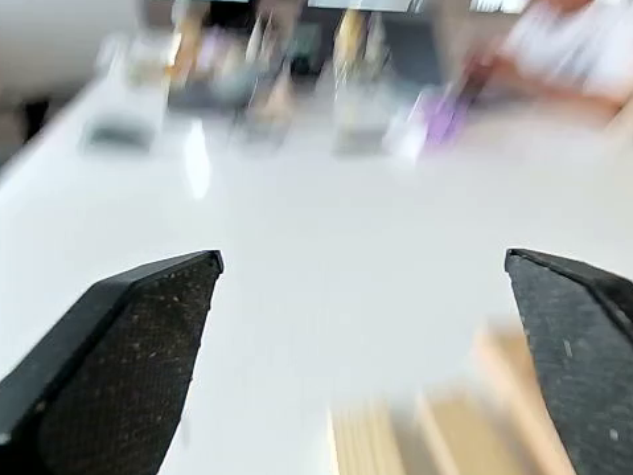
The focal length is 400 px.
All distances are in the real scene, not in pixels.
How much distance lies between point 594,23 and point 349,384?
47.73 inches

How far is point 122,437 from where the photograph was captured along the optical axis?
2.61 inches

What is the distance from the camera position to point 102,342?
63 mm

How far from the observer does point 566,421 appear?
0.069 m

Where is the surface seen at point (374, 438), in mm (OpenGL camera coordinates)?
(33, -114, -226)

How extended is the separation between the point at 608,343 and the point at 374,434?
0.196m

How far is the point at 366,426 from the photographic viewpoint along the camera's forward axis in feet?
0.764

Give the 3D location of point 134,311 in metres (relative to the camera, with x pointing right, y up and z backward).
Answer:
(-0.030, -0.012, -0.071)

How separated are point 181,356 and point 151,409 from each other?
1.4cm

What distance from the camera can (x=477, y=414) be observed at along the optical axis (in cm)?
23.4

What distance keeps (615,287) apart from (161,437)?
0.084 m

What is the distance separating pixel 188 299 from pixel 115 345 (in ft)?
0.080

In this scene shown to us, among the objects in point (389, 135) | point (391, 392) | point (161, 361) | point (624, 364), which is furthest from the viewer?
point (389, 135)

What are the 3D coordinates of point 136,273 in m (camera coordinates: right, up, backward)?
(-0.034, -0.007, -0.080)

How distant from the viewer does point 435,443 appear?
22.1 centimetres

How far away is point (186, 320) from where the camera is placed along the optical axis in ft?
0.291

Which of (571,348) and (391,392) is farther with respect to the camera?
(391,392)

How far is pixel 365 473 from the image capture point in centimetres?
21.0

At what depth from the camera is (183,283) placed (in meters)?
0.087

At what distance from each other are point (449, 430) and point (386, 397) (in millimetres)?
54

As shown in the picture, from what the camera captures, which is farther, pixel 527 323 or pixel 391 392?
pixel 391 392

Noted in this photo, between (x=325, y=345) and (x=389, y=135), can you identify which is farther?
(x=389, y=135)

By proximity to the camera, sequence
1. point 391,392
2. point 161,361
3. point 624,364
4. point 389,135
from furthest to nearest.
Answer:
point 389,135, point 391,392, point 161,361, point 624,364
